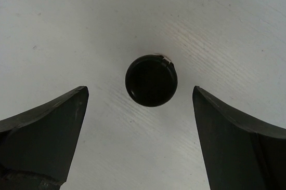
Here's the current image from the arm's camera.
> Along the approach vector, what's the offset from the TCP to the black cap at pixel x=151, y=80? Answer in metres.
approximately 0.011 metres
